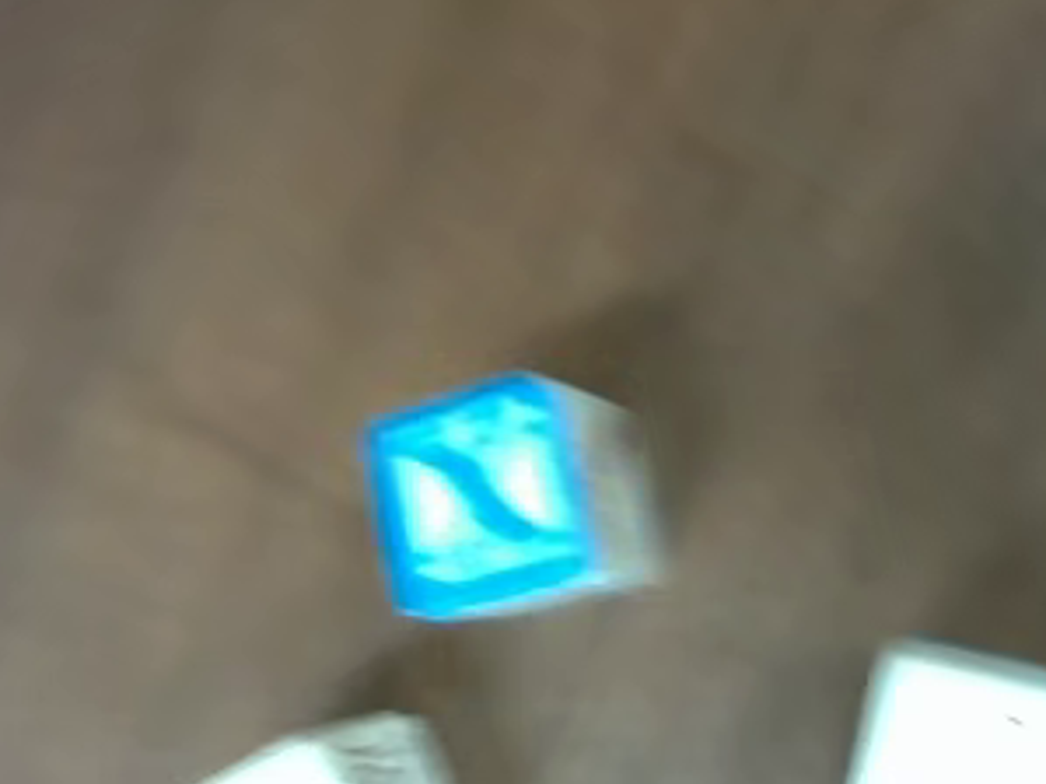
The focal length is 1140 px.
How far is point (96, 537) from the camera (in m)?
0.230
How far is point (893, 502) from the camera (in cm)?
17.4
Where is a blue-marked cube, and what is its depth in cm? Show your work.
Position in the image: (509, 463)
Endpoints: (380, 519), (644, 466)
Size in pixels = sqrt((644 - 380)**2 + (519 - 466)**2) = 269 px
True size ~ 4.2 cm
Depth = focal length * true size / size in pixels = 1140 * 4.2 / 269 = 17.8 cm
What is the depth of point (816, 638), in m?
0.178
